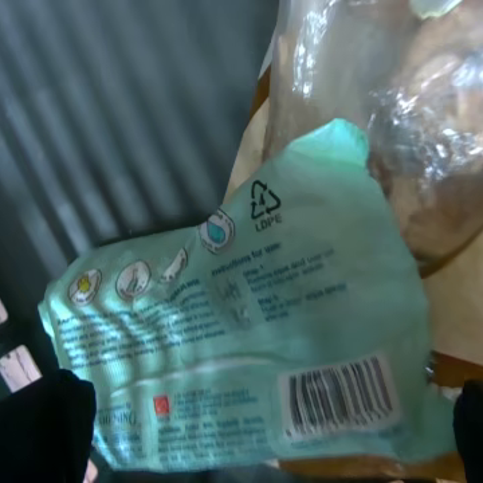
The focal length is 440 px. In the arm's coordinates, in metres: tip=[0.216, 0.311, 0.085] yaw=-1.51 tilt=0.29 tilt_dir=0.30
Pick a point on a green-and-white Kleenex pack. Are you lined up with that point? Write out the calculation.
Green-and-white Kleenex pack: at (239, 328)
Spot straight below the gripper: (272, 371)
Offset right in the image ≈ -0.010 m
Offset up in the image ≈ 0.008 m
Image right, in the arm's axes = (cos(yaw), sin(yaw)) = (cos(-1.51), sin(-1.51)) = (0.061, -0.998)
Image up, in the arm's axes = (-sin(yaw), cos(yaw)) = (0.998, 0.061)
Move = offset right × image right + offset up × image up = -0.010 × (0.061, -0.998) + 0.008 × (0.998, 0.061) = (0.007, 0.010) m
Target = tip + move = (0.216, 0.311) + (0.007, 0.010) = (0.223, 0.321) m
Length of the move = √(0.007² + 0.010²) = 0.012 m
Lined up (within 0.02 m)? 0.012 < 0.02, so yes
